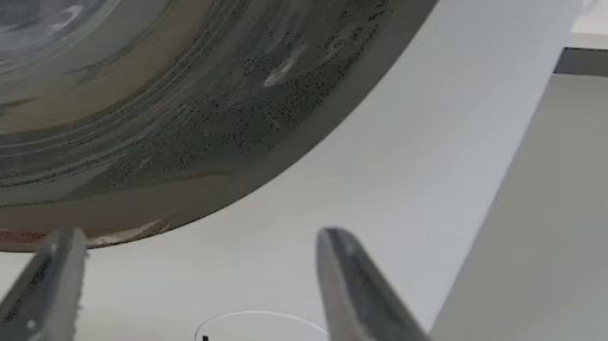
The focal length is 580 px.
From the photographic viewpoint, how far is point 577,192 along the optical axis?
78.5 centimetres

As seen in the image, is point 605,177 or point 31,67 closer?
point 31,67

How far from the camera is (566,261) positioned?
69.6 cm

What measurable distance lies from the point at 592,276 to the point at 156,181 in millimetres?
555

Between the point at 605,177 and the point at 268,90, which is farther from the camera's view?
the point at 605,177

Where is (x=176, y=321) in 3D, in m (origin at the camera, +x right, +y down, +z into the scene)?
(-0.101, 0.120, 0.448)

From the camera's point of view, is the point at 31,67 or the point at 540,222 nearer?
the point at 31,67

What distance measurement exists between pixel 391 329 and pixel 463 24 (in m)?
0.216

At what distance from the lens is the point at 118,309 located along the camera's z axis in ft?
1.444

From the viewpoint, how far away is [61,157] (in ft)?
0.971

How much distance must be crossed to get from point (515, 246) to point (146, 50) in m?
0.557

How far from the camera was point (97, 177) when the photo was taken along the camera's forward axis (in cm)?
29.8

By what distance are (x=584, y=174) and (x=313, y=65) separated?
0.669 metres

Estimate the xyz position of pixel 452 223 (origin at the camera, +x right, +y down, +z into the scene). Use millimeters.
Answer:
(84, 31, 363)

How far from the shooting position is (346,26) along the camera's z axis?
0.758 ft

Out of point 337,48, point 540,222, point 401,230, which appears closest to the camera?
point 337,48

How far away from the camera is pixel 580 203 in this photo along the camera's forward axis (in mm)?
771

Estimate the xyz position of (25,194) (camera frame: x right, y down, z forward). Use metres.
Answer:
(-0.157, 0.012, 0.308)

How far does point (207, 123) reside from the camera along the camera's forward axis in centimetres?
27.0

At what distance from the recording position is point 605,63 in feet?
3.222

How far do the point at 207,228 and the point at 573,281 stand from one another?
465 millimetres

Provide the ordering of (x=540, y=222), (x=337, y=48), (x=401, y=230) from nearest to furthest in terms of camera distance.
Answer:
1. (x=337, y=48)
2. (x=401, y=230)
3. (x=540, y=222)
